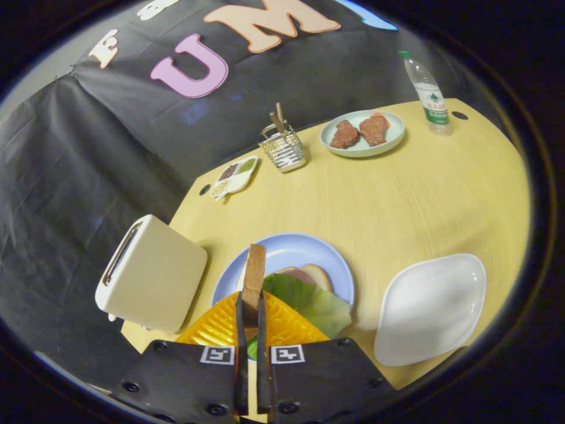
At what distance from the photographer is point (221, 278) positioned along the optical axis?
0.277 metres

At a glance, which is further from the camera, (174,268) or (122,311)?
(174,268)

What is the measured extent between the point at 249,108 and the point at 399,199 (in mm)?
605

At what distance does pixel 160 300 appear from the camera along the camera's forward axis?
245mm

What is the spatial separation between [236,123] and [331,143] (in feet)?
1.437

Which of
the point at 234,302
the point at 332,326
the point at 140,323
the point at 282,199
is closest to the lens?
the point at 234,302

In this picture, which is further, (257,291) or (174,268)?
(174,268)

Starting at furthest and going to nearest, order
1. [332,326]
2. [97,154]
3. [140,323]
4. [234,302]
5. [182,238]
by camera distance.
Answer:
[97,154] → [182,238] → [140,323] → [332,326] → [234,302]

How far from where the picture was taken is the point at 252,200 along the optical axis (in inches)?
17.67

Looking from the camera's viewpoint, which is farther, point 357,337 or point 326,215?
point 326,215

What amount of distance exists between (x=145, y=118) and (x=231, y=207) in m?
0.689

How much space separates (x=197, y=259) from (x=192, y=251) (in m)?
0.020

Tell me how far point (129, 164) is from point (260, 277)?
0.941 metres

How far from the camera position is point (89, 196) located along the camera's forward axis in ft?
1.659

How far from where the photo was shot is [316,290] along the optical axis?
198 millimetres

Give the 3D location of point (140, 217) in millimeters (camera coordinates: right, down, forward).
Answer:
(-640, 20, 710)

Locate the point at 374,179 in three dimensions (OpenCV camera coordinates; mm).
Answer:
(162, -66, 309)

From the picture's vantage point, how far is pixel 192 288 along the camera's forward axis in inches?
12.16

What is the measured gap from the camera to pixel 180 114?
0.616 metres

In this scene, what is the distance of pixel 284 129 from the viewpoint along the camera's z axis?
362 mm

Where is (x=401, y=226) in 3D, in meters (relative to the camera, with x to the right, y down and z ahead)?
(0.168, 0.021, 0.234)

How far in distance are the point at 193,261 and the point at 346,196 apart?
31.0 cm

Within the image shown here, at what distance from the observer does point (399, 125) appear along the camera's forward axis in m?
0.324
